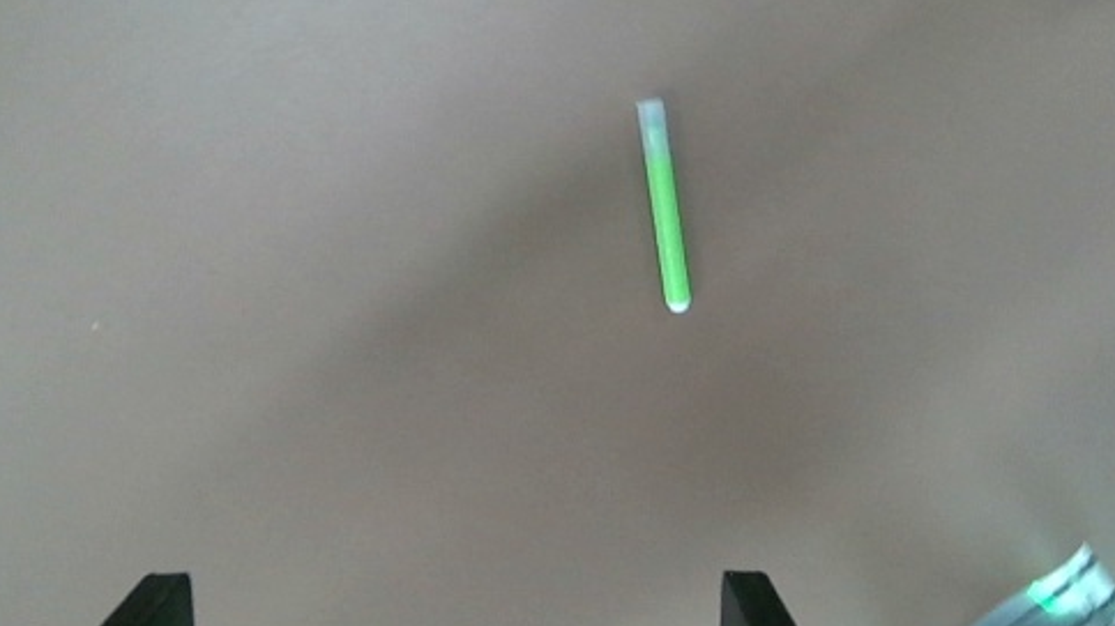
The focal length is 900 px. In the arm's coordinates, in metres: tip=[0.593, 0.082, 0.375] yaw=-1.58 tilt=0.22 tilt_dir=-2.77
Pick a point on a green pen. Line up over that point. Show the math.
Green pen: at (650, 111)
Going straight down, the gripper lands at: (444, 176)
Error right in the picture: about 0.122 m
Error up in the picture: about 0.036 m
Picture right, in the arm's axes = (cos(yaw), sin(yaw)) = (cos(-1.58), sin(-1.58)) = (-0.009, -1.000)
Picture up, in the arm's axes = (-sin(yaw), cos(yaw)) = (1.000, -0.009)
Move = error right * picture right + error up * picture up = 0.122 * (-0.009, -1.000) + 0.036 * (1.000, -0.009) = (0.035, -0.122) m
Target = tip + move = (0.593, 0.082) + (0.035, -0.122) = (0.628, -0.040) m
Length of the move = sqrt(0.035^2 + (-0.122)^2) = 0.127 m
Already lined up (within 0.02 m)? 0.127 >= 0.02, so no
